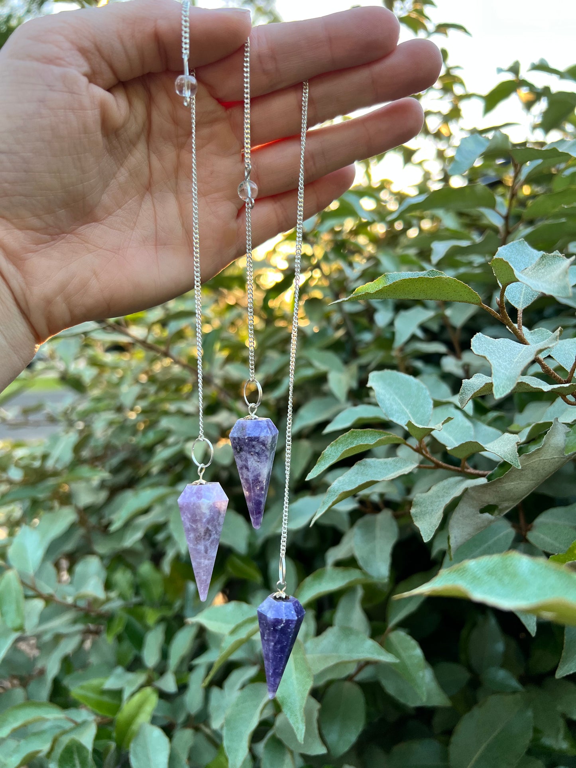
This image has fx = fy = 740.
- farther of the crystal pendulum at (286, 607) and the silver chain at (295, 336): the silver chain
- distance between the surface at (169, 191) and the surface at (344, 67): 10 centimetres
- camera range to the surface at (344, 67): 32 centimetres
- depth order the surface at (67, 40) vs the surface at (169, 191) - farther: the surface at (169, 191)
- the surface at (15, 63) z distance from camera: 32 centimetres
- the crystal pendulum at (286, 607) ↔ the silver chain at (295, 336) distance: 11 centimetres
